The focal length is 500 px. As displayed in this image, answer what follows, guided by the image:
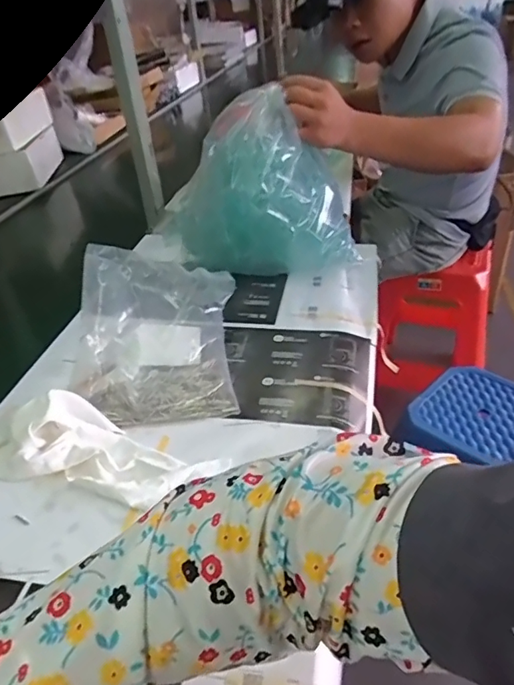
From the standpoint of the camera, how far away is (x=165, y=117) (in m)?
2.232

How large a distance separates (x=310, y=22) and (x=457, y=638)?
105.3 centimetres

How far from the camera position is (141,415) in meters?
0.559

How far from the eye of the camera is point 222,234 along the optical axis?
75.4cm

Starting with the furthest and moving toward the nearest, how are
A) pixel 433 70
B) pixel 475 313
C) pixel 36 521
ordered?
pixel 475 313
pixel 433 70
pixel 36 521

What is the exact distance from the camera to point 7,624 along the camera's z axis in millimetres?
245

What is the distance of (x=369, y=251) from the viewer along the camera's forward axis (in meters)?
0.848

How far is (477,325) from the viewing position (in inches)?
56.31

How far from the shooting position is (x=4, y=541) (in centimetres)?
45.0

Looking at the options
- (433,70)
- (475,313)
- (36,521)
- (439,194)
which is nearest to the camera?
(36,521)

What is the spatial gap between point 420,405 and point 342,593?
944mm

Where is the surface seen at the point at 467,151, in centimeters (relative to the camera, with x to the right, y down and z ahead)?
(34.3, -31.2, 82.1)

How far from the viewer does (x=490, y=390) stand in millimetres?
1129

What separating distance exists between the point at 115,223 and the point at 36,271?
394 mm

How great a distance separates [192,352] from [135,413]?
13.0 centimetres

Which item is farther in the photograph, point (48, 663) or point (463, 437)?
point (463, 437)

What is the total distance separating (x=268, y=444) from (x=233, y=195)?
0.361m

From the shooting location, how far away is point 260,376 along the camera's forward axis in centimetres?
61.7

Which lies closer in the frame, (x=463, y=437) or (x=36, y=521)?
(x=36, y=521)

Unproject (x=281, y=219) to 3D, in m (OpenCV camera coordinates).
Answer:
(0.034, -0.175, 0.717)

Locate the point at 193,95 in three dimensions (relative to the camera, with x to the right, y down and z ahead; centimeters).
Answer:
(-33.3, -129.7, 265.3)

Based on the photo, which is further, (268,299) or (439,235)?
(439,235)

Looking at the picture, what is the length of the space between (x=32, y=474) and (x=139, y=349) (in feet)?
0.685
